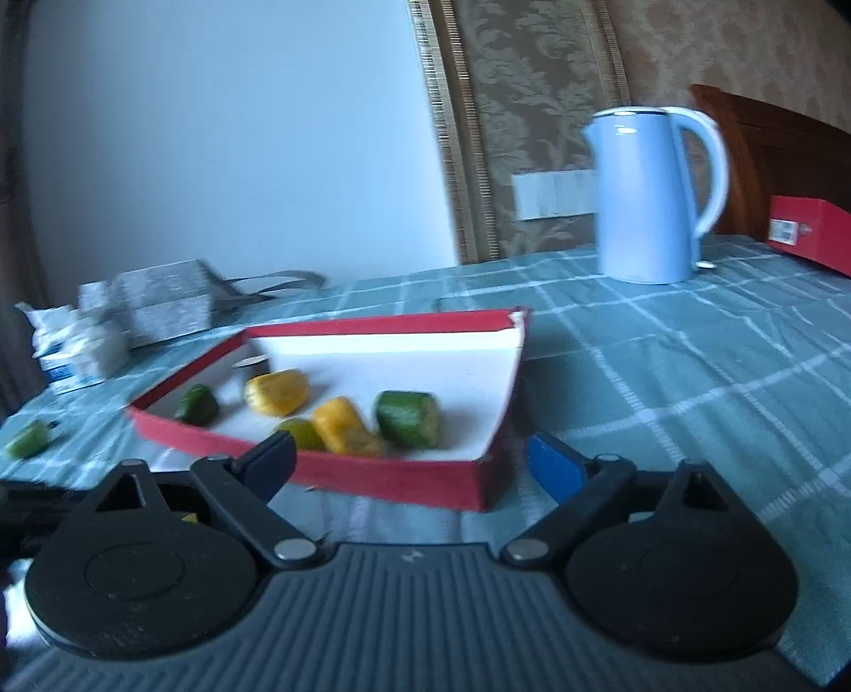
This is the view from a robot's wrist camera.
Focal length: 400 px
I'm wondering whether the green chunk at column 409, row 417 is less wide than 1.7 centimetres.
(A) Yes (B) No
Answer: B
